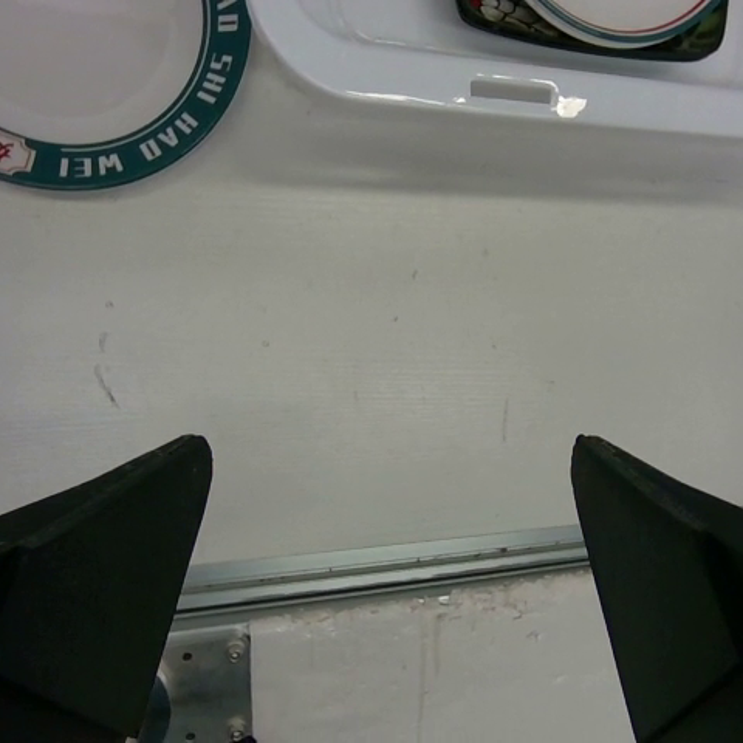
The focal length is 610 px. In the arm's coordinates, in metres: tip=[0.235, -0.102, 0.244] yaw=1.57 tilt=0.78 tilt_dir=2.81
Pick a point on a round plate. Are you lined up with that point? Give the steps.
Round plate: at (42, 93)
Where the gripper would land if it went straight down: (285, 345)
Gap right in the picture ≈ -0.122 m
Gap up in the picture ≈ 0.139 m
Picture right, in the arm's axes = (cos(yaw), sin(yaw)) = (cos(1.57), sin(1.57)) = (0.001, 1.000)
Picture up, in the arm's axes = (-sin(yaw), cos(yaw)) = (-1.000, 0.001)
Move = gap right × picture right + gap up × picture up = -0.122 × (0.001, 1.000) + 0.139 × (-1.000, 0.001) = (-0.139, -0.122) m
Target = tip + move = (0.235, -0.102) + (-0.139, -0.122) = (0.096, -0.224) m
Distance to move = √((-0.139)² + (-0.122)²) = 0.185 m
Lined up (within 0.02 m)? 0.185 ≥ 0.02, so no
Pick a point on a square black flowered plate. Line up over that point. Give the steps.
Square black flowered plate: at (709, 34)
Where the gripper would land if it went straight down: (285, 345)
Gap right in the picture ≈ 0.278 m
Gap up in the picture ≈ 0.200 m
Picture right, in the arm's axes = (cos(yaw), sin(yaw)) = (cos(1.57), sin(1.57)) = (0.001, 1.000)
Picture up, in the arm's axes = (-sin(yaw), cos(yaw)) = (-1.000, 0.001)
Move = gap right × picture right + gap up × picture up = 0.278 × (0.001, 1.000) + 0.200 × (-1.000, 0.001) = (-0.200, 0.278) m
Target = tip + move = (0.235, -0.102) + (-0.200, 0.278) = (0.035, 0.176) m
Distance to move = √((-0.200)² + 0.278²) = 0.342 m
Already lined up (within 0.02 m)? 0.342 ≥ 0.02, so no
